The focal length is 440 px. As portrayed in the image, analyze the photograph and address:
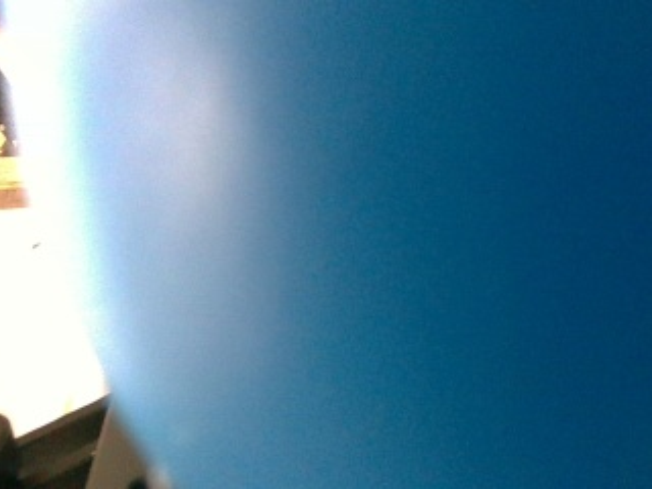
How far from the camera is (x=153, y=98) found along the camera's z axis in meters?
0.037

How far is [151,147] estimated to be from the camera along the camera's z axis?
0.037 meters

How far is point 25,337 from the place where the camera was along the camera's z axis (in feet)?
1.141

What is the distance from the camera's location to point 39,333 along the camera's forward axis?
355mm

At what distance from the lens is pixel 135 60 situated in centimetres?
3.8

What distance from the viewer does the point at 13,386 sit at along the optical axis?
32.1 cm

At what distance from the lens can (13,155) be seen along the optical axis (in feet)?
4.438
